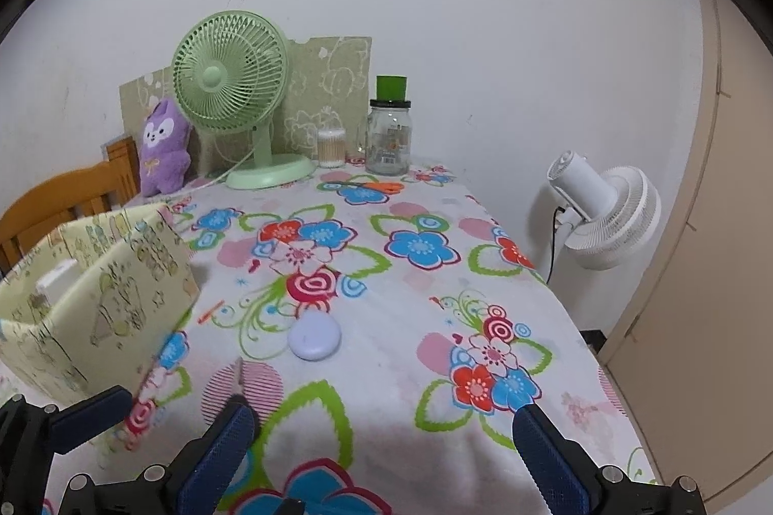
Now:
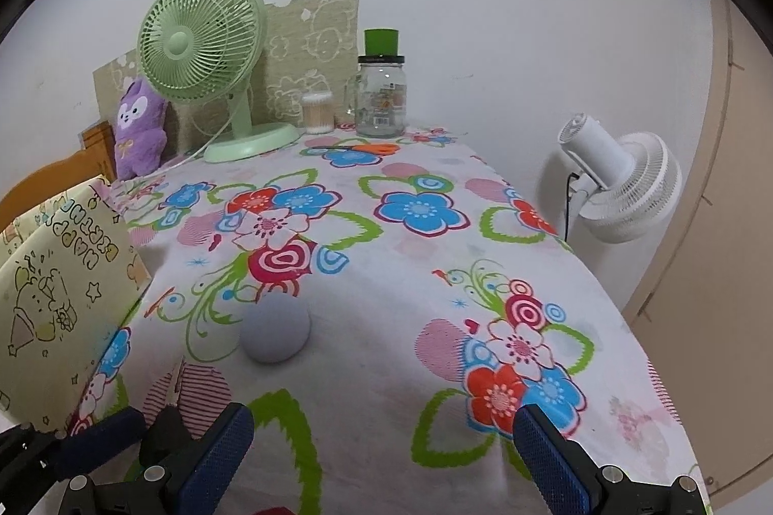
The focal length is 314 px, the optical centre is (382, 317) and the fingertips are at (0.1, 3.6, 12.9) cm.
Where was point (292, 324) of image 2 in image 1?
[327, 333]
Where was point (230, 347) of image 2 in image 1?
[279, 349]
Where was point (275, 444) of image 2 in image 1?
[317, 416]
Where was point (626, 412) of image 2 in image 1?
[575, 403]
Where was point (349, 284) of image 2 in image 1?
[367, 305]
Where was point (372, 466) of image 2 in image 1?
[388, 431]
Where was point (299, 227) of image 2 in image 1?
[324, 258]
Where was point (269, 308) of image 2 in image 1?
[308, 321]
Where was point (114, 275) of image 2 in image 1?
[174, 287]
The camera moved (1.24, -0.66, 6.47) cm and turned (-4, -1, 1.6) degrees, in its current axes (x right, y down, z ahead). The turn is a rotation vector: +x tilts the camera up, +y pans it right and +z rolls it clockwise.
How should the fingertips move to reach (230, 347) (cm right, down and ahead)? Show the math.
Match in image 1: (279, 349)
Lens distortion: too large to triangulate
Estimated depth: about 15.8 cm
Right of the camera: about -8.4 cm
Down from the camera: about 1.7 cm
From the fingertips = (right, down, depth) - fingertips = (-8.4, 1.7, 15.8) - (0.1, 3.6, 12.9) = (-8.5, -1.9, 2.9) cm
Between the fingers? no
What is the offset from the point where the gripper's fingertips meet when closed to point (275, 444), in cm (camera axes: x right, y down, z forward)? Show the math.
Match in image 1: (317, 416)
Lens distortion: too large to triangulate
Estimated depth: about 12.3 cm
Right of the camera: about -4.7 cm
Down from the camera: about 5.5 cm
From the fingertips = (right, down, depth) - fingertips = (-4.7, 5.5, 12.3) - (0.1, 3.6, 12.9) = (-4.8, 1.9, -0.6) cm
Between the fingers? maybe
